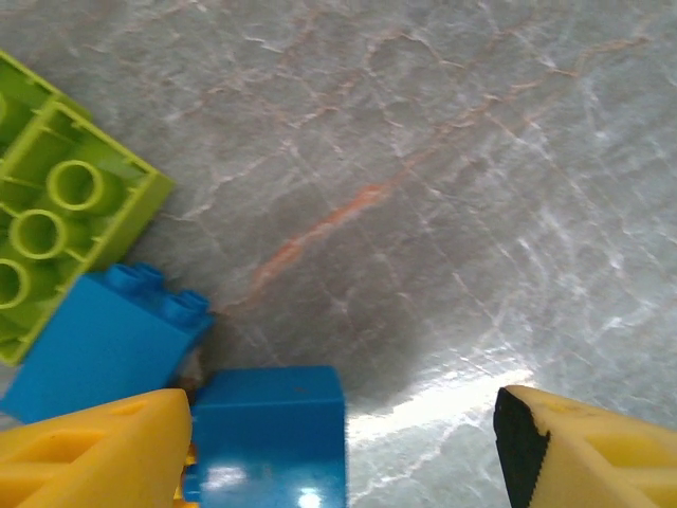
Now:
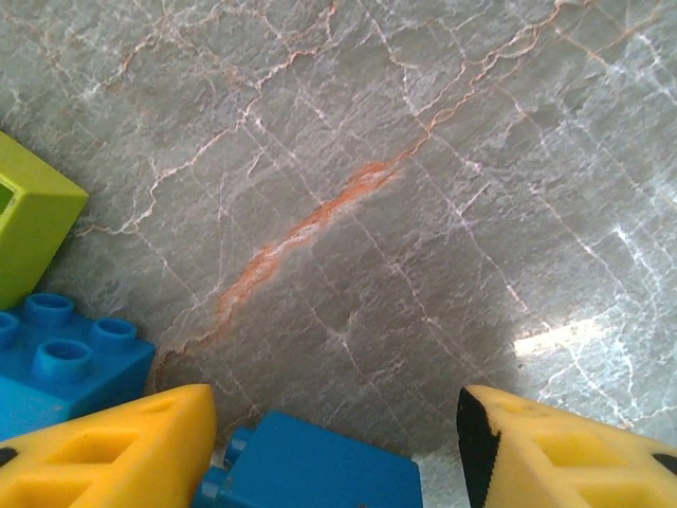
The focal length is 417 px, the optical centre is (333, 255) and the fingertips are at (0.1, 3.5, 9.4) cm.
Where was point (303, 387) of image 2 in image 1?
[312, 342]
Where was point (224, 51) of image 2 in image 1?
[274, 100]
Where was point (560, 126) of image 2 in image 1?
[488, 172]
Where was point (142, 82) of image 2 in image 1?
[213, 114]
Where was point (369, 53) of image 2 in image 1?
[372, 114]
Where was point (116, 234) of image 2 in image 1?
[180, 220]
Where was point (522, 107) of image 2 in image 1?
[466, 158]
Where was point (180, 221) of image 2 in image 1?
[231, 215]
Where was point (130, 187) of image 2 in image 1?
[195, 187]
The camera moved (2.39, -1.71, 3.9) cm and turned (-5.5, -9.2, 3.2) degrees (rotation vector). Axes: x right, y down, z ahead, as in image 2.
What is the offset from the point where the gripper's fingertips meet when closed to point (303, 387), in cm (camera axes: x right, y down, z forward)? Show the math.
Match in image 1: (312, 342)
Lens distortion: small
With the camera's turn undone = (312, 342) rotated by (5.5, 9.2, -3.2) degrees = (383, 300)
Parallax in y = 300 - 387 = -87 px
Pixels from centre = 300 - 255 = 45 px
Depth = (focal length × move down - pixels from centre × move ahead) / parallax = (417 × (-1.71) - 45 × 3.9) / (-87) = (-713.07 - 175.5) / (-87) = -888.57 / (-87) = 10.2 cm
Right of the camera = (x - centre x) × depth / focal length = (303 - 333) × 10.2 / 417 = -0.7 cm
Down from the camera = (y - centre y) × depth / focal length = (387 - 255) × 10.2 / 417 = 3.2 cm
From the fingertips = (right, down, depth) - fingertips = (-0.7, 3.2, 10.2) - (0.1, 3.5, 9.4) = (-0.8, -0.3, 0.8) cm
Between the fingers? maybe
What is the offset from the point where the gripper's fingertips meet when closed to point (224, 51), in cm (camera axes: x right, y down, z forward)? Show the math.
Match in image 1: (274, 100)
Lens distortion: small
With the camera's turn undone = (274, 100) rotated by (5.5, 9.2, -3.2) degrees = (330, 57)
Parallax in x = 330 - 224 = 106 px
Pixels from centre = 330 - 333 = -3 px
Depth = (focal length × move right - pixels from centre × move ahead) / parallax = (417 × 2.39 - (-3) × 3.9) / 106 = (996.63 - (-11.7)) / 106 = 1008.33 / 106 = 9.5 cm
Right of the camera = (x - centre x) × depth / focal length = (224 - 333) × 9.5 / 417 = -2.5 cm
Down from the camera = (y - centre y) × depth / focal length = (51 - 255) × 9.5 / 417 = -4.6 cm
From the fingertips = (right, down, depth) - fingertips = (-2.5, -4.6, 9.5) - (0.1, 3.5, 9.4) = (-2.6, -8.1, 0.1) cm
Between the fingers? no
